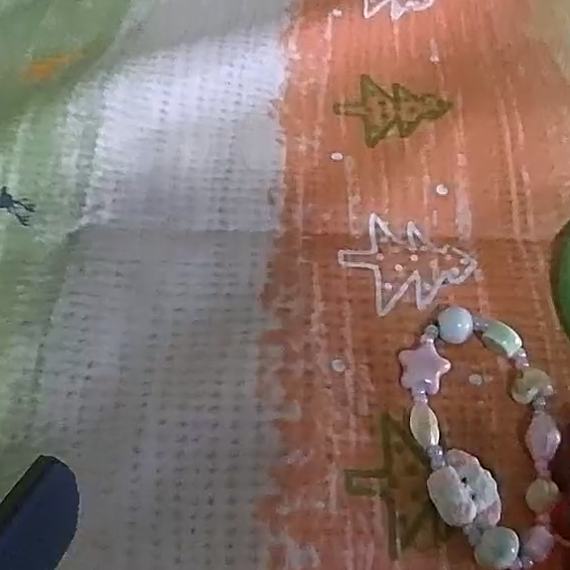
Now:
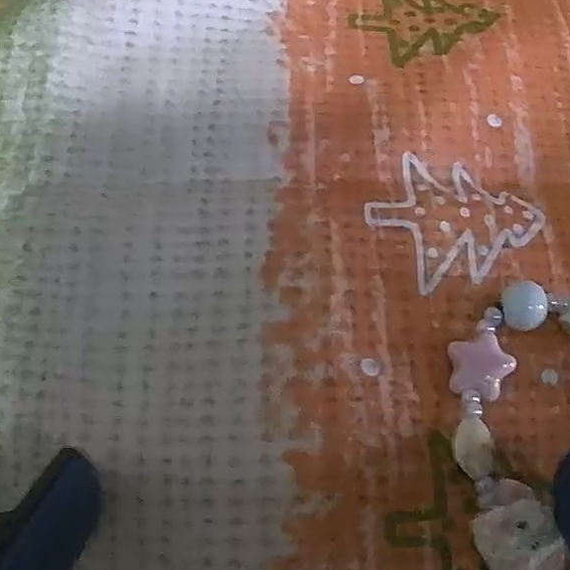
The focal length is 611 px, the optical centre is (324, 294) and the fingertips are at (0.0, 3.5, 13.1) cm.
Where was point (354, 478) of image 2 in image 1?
[324, 441]
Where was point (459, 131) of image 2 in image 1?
[413, 198]
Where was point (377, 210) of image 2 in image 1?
[348, 255]
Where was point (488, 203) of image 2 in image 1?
[433, 252]
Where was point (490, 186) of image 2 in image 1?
[435, 239]
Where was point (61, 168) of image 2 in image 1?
[107, 214]
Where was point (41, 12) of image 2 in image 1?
[91, 89]
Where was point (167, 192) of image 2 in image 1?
[190, 236]
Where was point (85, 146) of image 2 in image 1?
[126, 198]
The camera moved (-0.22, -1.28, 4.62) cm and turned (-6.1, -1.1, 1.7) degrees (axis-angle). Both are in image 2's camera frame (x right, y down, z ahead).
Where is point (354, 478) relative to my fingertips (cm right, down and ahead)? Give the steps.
Same point in image 1: (324, 441)
Lens distortion: small
With the camera's turn undone = (324, 441) rotated by (6.1, 1.1, -1.7) degrees = (339, 373)
Shift in y = 373 − 478 = -105 px
Pixels from centre = 373 − 294 = 79 px
Depth = (focal length × move down − pixels from centre × move ahead) / shift = (611 × (-1.28) − 79 × 4.62) / (-105) = (-782.08 − 364.98) / (-105) = -1147.06 / (-105) = 10.9 cm
Right of the camera = (x − centre x) × depth / focal length = (354 − 324) × 10.9 / 611 = 0.5 cm
Down from the camera = (y − centre y) × depth / focal length = (478 − 294) × 10.9 / 611 = 3.3 cm
From the fingertips = (right, down, depth) − fingertips = (0.5, 3.3, 10.9) − (0.0, 3.5, 13.1) = (0.5, -0.2, -2.2) cm
Between the fingers? yes
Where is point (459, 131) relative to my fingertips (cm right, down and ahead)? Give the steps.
Same point in image 1: (413, 198)
Lens distortion: too large to triangulate
Depth ≈ 14.7 cm
Right of the camera ≈ 3.4 cm
Down from the camera ≈ -4.1 cm
From the fingertips = (right, down, depth) − fingertips = (3.4, -4.1, 14.7) − (0.0, 3.5, 13.1) = (3.4, -7.6, 1.6) cm
Between the fingers? no
